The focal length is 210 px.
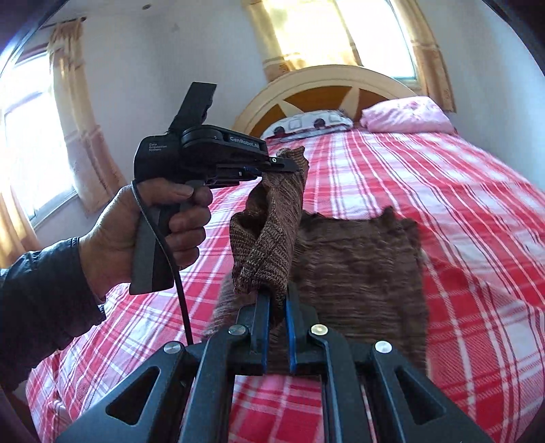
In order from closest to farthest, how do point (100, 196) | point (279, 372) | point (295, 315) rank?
point (295, 315) → point (279, 372) → point (100, 196)

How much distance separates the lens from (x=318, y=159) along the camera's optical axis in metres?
0.736

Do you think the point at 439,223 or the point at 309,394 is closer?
the point at 309,394

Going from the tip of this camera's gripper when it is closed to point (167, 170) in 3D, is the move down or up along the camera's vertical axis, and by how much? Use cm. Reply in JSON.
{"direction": "up", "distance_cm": 8.3}

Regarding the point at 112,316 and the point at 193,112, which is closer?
the point at 193,112

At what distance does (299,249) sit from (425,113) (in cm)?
123.7

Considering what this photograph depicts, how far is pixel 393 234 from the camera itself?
256mm

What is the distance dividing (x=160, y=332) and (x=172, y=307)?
0.155 ft

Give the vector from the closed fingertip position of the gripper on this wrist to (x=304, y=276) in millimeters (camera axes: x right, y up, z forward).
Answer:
(35, -15, 123)

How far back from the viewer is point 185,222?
151 mm

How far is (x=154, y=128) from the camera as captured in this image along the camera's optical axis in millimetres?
1540

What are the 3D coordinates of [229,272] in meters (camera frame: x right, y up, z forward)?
(-0.070, -0.057, 0.308)

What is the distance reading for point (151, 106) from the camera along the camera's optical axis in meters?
1.460

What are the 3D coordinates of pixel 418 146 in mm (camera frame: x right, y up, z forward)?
(569, 351, 634)

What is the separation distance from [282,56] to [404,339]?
183.9 centimetres

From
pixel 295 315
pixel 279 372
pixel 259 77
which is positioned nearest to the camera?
pixel 295 315

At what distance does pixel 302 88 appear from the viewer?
131.6 cm

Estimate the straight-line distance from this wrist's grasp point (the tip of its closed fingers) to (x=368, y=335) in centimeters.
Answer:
10.4

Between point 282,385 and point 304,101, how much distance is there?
1.713 meters

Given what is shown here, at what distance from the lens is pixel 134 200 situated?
0.129 metres

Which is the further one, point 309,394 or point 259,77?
point 259,77

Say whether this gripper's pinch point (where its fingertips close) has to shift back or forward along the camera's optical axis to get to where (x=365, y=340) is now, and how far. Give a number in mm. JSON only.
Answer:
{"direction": "forward", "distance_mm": 29}

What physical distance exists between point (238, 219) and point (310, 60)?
1.727m

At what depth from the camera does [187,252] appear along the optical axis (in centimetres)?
15.7

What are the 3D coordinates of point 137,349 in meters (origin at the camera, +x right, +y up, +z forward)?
(-0.193, -0.160, 0.213)

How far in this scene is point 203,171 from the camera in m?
0.151

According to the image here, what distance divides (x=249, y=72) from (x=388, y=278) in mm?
1894
